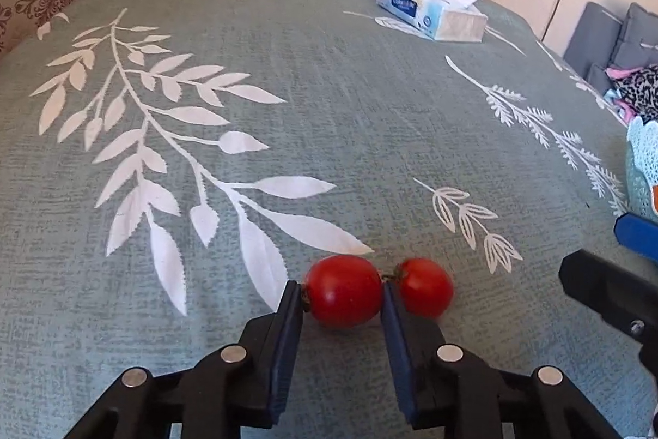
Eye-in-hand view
**Question:** What's bigger in reality, the small red tomato seen at (343, 286) or the tissue box seen at (419, 3)?
[a] the tissue box
[b] the small red tomato
**Answer:** [a]

**Question:** Choose up or down. In the frame, which way is the tissue box seen at (419, 3) from the small red tomato seen at (343, 286)?
[a] down
[b] up
**Answer:** [b]

**Question:** So to get the tissue box seen at (419, 3) to the small red tomato seen at (343, 286), are we moving it closer to the camera or farther from the camera?
[a] closer
[b] farther
**Answer:** [a]

